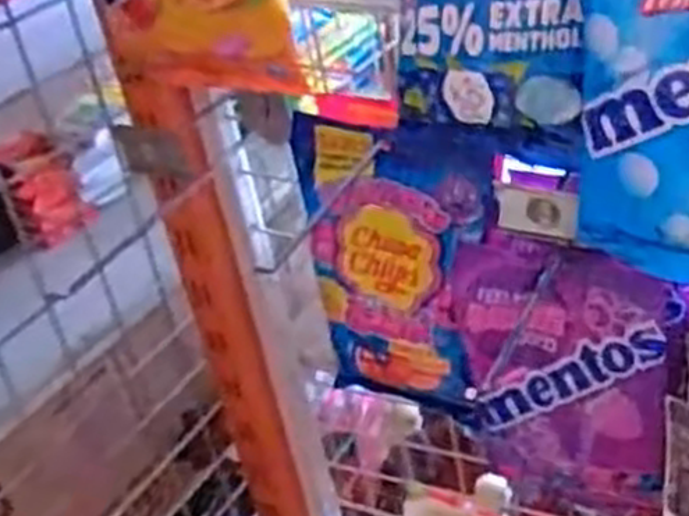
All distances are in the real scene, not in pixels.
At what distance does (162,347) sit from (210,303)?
89 millimetres

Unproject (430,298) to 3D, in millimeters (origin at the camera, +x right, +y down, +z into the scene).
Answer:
(57, 26, 681)

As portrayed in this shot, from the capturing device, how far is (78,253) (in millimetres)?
849

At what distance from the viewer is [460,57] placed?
0.530 metres

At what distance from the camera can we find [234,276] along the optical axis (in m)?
0.866

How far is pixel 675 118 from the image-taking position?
0.418 meters

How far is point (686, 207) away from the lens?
430mm

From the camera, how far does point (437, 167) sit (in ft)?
2.090

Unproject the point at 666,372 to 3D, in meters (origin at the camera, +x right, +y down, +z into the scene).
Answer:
(0.184, 0.067, 0.582)

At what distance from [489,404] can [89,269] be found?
0.353 meters

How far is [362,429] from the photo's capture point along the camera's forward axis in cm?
124.2

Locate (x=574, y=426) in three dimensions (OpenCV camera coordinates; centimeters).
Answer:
(14.0, 10.4, 63.2)

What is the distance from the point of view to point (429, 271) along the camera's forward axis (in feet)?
2.218

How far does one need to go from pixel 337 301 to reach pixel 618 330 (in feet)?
0.717

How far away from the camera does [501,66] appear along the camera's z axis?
51.3cm

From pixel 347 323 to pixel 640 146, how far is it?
33.8 cm
